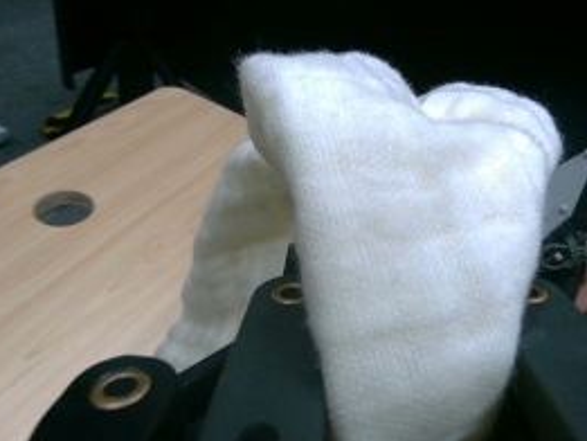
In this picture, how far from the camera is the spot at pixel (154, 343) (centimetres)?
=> 38.5
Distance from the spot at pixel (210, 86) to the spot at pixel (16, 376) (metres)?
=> 1.186
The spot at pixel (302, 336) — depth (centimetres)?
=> 7.2
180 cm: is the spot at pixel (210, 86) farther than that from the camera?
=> no
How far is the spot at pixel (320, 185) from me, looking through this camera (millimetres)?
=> 69
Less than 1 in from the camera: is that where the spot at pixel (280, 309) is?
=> no
